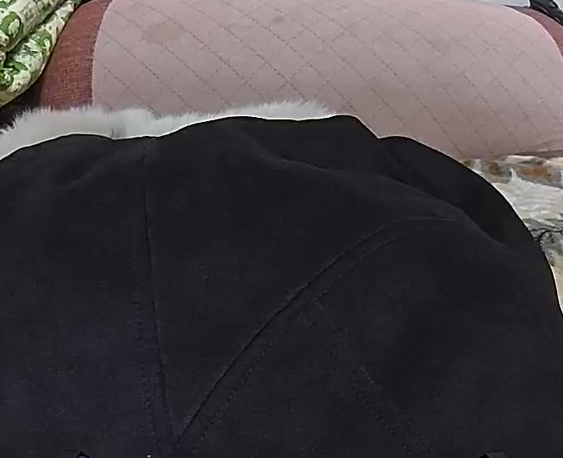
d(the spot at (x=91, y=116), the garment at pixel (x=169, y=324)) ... 31.3 centimeters
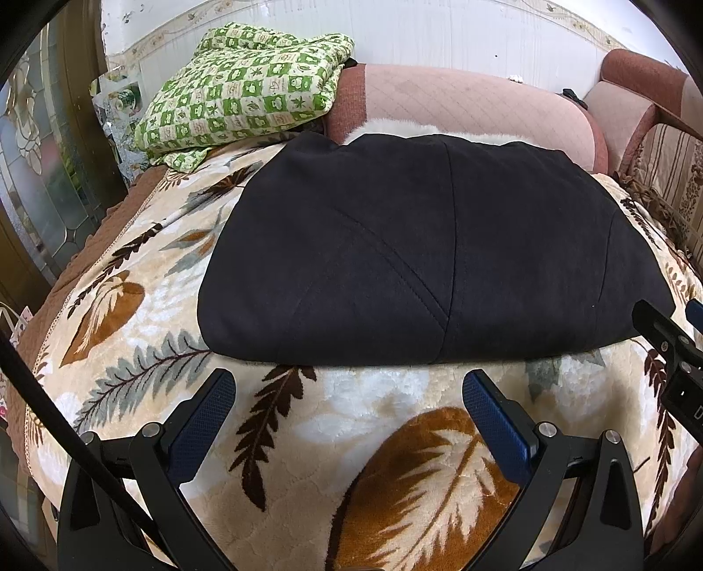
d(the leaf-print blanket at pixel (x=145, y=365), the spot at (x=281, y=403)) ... 13.3 centimeters
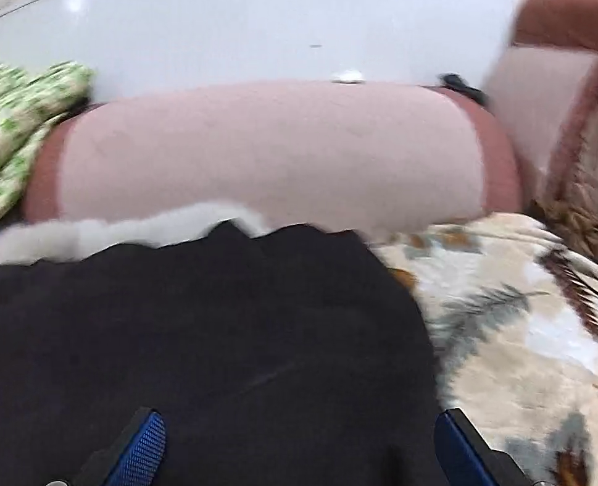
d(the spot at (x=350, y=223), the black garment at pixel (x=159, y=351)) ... 39.7 centimeters
